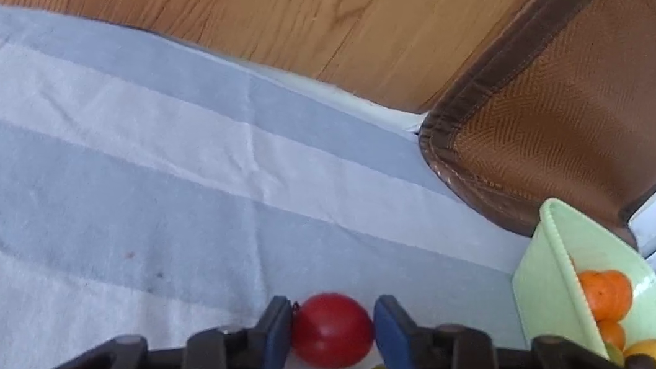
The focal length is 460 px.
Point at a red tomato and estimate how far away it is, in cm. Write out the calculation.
Pixel: (333, 330)
Endpoints: (332, 293), (332, 368)
Apparent span = 368 - 293 = 75 px
Actual span ≈ 2.6 cm
Depth = focal length × actual span / apparent span = 460 × 2.6 / 75 = 15.9 cm
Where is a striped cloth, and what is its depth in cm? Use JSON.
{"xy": [43, 186], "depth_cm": 14.9}
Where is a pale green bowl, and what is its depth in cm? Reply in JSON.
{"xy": [550, 299], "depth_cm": 23.5}
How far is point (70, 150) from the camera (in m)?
0.17
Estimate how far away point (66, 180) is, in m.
0.16
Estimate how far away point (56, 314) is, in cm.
12.3
